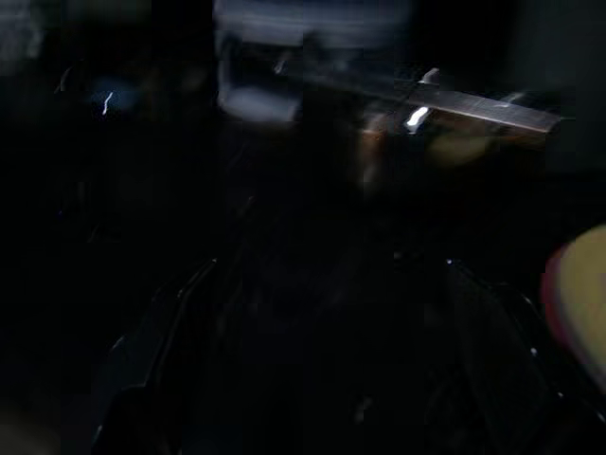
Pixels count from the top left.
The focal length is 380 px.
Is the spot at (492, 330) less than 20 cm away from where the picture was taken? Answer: yep
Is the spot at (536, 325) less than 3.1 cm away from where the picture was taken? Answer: nope
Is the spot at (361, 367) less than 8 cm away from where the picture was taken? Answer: nope
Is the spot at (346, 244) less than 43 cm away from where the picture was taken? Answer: yep
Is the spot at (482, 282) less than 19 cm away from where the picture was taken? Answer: yep
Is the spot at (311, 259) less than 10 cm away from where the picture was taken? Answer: nope
